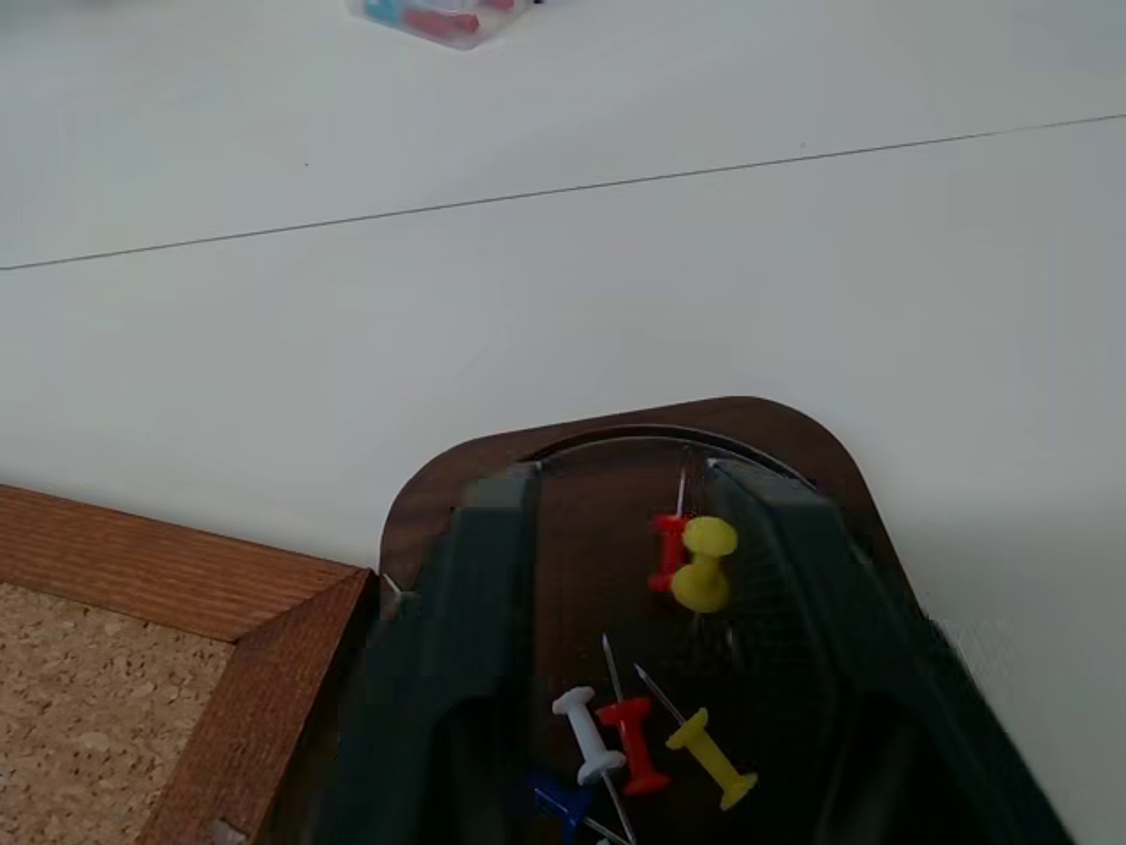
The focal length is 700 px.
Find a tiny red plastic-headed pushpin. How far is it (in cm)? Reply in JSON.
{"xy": [627, 713], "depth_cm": 11.5}
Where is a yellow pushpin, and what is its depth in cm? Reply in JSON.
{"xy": [697, 585], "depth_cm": 11.9}
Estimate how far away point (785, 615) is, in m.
0.069
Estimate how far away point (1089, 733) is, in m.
0.108
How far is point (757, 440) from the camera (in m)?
0.143
